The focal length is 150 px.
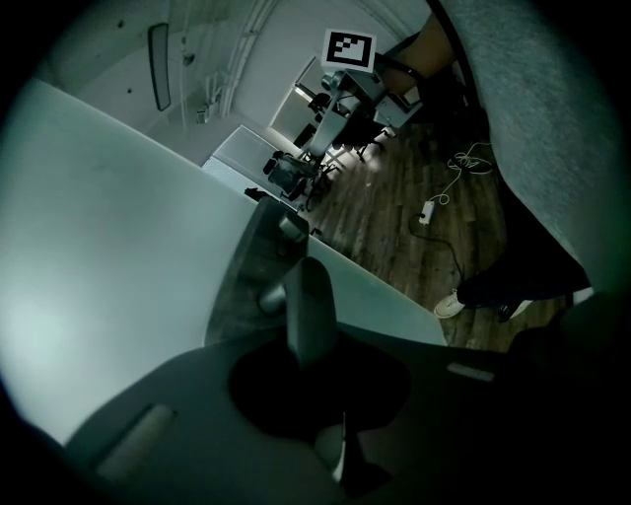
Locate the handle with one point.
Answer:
(309, 314)

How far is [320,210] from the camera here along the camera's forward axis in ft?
8.18

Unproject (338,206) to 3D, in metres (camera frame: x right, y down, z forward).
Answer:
(0.327, -0.625, 2.103)

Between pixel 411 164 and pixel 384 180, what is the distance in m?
0.37

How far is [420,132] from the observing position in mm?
1420

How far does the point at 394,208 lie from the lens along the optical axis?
51.09 inches

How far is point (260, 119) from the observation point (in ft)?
9.06

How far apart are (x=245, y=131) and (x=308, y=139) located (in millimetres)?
1480

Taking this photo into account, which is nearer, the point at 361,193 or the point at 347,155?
the point at 361,193

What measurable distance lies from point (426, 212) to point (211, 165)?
11.434 ft

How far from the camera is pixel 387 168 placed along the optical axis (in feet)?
5.32

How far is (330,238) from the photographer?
1904 mm

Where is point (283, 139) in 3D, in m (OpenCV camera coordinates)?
(-0.842, -2.829, 3.261)

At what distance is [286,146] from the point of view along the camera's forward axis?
3.30 meters

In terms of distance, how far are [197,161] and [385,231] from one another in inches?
134.36

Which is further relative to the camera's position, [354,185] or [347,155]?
[347,155]

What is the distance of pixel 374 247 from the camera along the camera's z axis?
1.30 meters

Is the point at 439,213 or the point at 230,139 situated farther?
the point at 230,139
